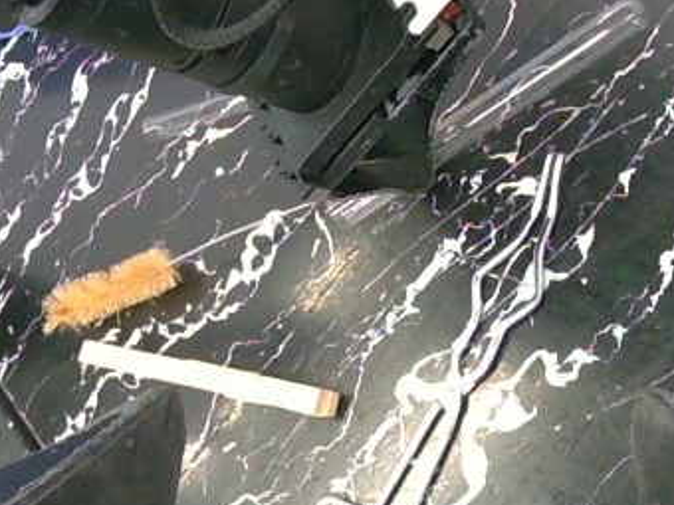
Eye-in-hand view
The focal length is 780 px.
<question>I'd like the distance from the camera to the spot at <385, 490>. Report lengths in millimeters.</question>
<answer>355 mm.</answer>
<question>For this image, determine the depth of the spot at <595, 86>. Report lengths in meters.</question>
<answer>0.366 m or so.</answer>
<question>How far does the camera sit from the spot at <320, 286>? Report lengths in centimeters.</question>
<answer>41.1 cm, roughly.</answer>
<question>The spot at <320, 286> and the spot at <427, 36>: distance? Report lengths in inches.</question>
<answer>They're about 6.7 in apart.</answer>
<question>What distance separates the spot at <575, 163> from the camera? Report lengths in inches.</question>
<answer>Estimated at 14.1 in.</answer>
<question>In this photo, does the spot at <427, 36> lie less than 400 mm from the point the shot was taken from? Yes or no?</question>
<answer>yes</answer>
